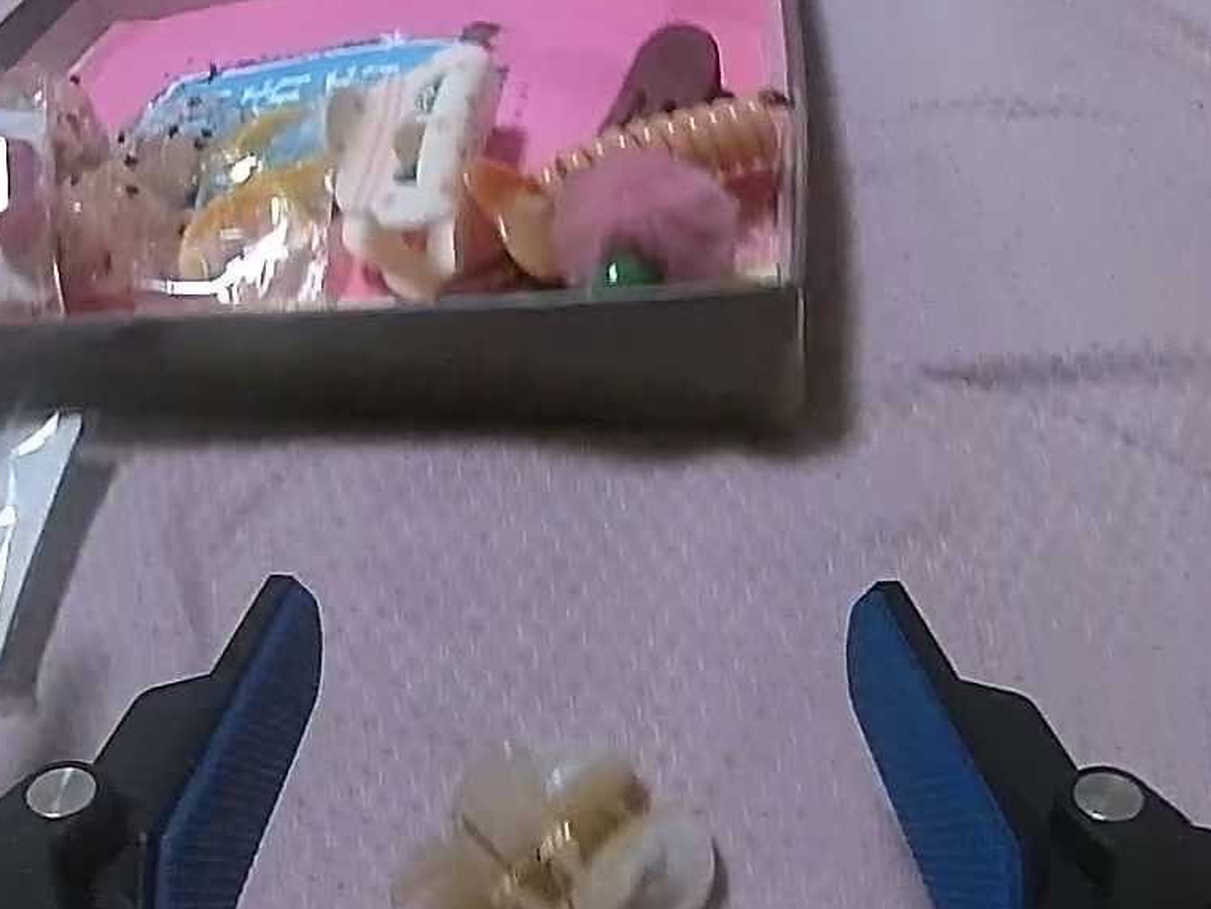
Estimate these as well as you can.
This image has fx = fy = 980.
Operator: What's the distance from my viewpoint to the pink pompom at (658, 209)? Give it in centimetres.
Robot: 19.4
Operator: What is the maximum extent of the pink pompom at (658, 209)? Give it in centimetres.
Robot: 3.8
